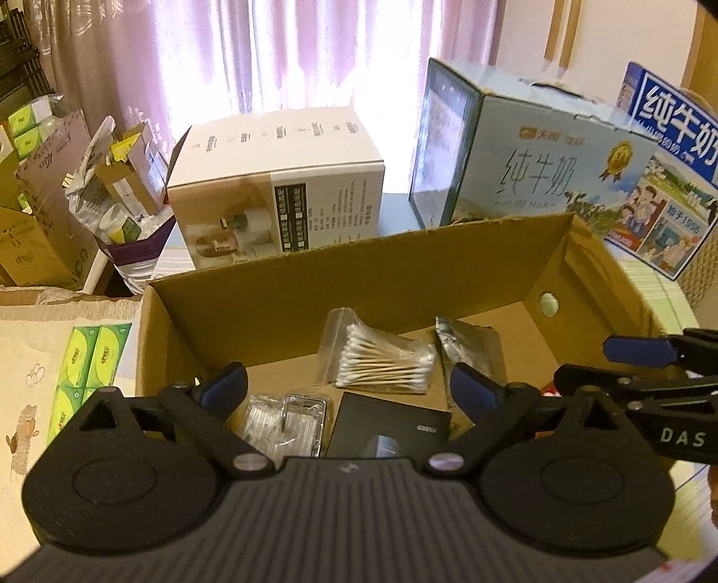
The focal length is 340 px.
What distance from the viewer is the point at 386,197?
436mm

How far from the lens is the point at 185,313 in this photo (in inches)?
7.71

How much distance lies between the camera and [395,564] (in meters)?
0.036

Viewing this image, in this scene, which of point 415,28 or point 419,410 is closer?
point 419,410

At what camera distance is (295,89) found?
1036mm

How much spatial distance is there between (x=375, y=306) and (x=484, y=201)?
0.148m

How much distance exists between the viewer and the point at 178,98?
0.997 metres

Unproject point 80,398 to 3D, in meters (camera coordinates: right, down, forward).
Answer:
(-0.444, 0.188, 0.396)

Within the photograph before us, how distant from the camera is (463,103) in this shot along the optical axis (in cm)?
23.6

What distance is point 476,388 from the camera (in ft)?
0.360

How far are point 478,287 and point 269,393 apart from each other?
19.9 cm

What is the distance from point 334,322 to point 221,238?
0.125 m

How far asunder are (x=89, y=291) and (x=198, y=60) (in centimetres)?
85.4

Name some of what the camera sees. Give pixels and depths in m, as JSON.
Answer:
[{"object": "cardboard box", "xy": [359, 278], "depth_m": 0.222}]

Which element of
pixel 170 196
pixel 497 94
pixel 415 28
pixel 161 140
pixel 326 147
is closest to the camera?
pixel 497 94

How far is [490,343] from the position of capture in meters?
0.285

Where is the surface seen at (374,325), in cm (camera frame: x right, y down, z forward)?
(2.0, 3.3, 27.5)

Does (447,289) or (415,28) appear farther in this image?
(415,28)
